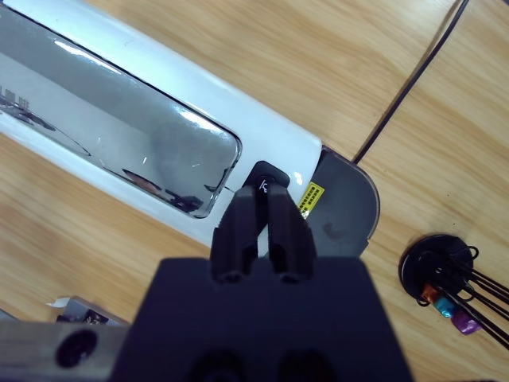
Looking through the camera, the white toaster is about 117 mm away.
